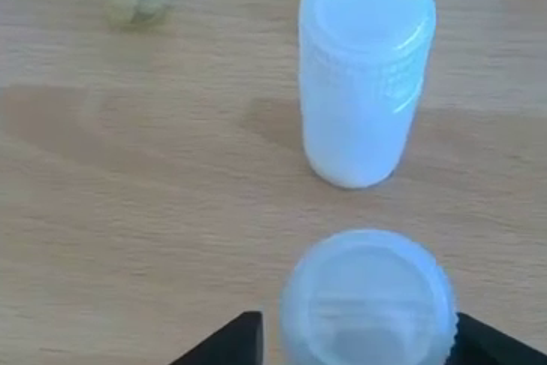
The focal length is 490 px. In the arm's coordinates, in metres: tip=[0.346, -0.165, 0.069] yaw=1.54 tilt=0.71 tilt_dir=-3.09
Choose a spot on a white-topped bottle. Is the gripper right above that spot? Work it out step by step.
White-topped bottle: at (370, 323)
Spot straight below the gripper: (361, 324)
Error right in the picture ≈ 0.002 m
Error up in the picture ≈ -0.002 m
Picture right, in the arm's axes = (cos(yaw), sin(yaw)) = (cos(1.54), sin(1.54)) = (0.031, 1.000)
Picture up, in the arm's axes = (-sin(yaw), cos(yaw)) = (-1.000, 0.031)
Move = error right × picture right + error up × picture up = 0.002 × (0.031, 1.000) + (-0.002) × (-1.000, 0.031) = (0.002, 0.002) m
New position = tip + move = (0.346, -0.165) + (0.002, 0.002) = (0.348, -0.163) m
Distance to move = √(0.002² + 0.002²) = 0.003 m
Lined up (within 0.02 m)? 0.003 < 0.02, so yes
